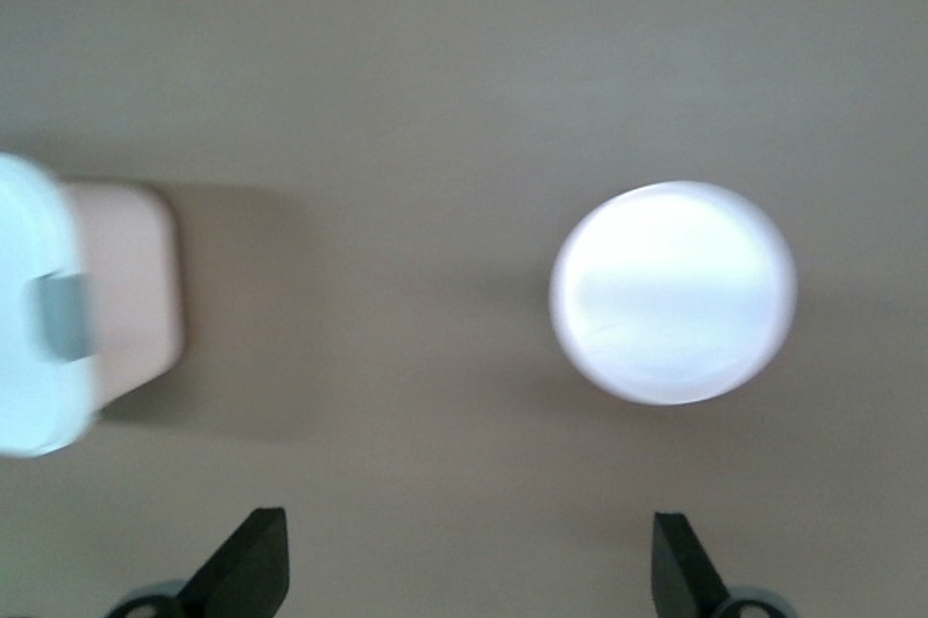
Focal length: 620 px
Edge to edge, how wide is the plate in centimetres?
20.1 cm or so.
At what distance from the camera does the box appear in centimetres?
It's roughly 47.3 cm from the lens.
